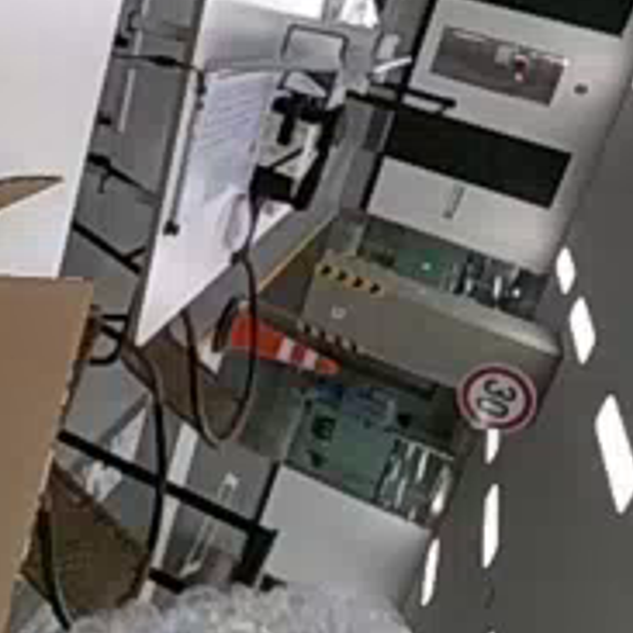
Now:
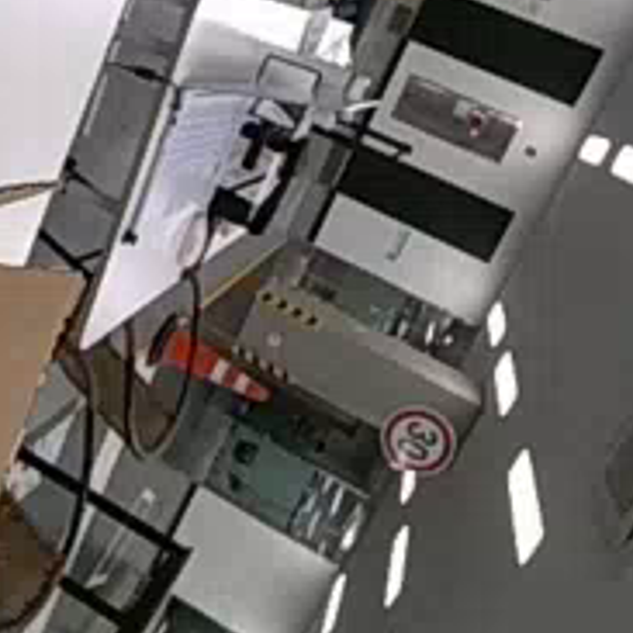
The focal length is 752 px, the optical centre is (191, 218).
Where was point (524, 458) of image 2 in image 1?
[610, 404]
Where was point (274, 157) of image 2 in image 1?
[310, 129]
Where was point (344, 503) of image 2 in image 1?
[429, 467]
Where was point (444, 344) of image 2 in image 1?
[513, 296]
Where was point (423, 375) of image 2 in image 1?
[495, 330]
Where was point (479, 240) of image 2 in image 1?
[537, 187]
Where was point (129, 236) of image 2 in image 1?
[171, 228]
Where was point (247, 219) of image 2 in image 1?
[290, 195]
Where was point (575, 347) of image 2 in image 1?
out of view
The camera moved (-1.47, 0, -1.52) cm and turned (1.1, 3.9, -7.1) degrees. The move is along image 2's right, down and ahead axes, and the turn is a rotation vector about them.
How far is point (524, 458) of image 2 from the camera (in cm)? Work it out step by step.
Match in image 1: (610, 404)
Lens distortion: small
With the camera's turn undone = (610, 404) rotated by (-1.1, -3.9, 7.1) degrees = (522, 459)
Parallax in x = 522 - 524 = -2 px, too small to triangulate
Depth by eye ≈ 565.5 cm
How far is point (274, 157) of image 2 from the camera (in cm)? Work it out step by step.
Match in image 1: (310, 129)
Lens distortion: small
With the camera's turn undone = (310, 129) rotated by (-1.1, -3.9, 7.1) degrees = (267, 156)
Parallax in x = 267 - 274 = -7 px, too small to triangulate
Depth by eye ≈ 140.0 cm
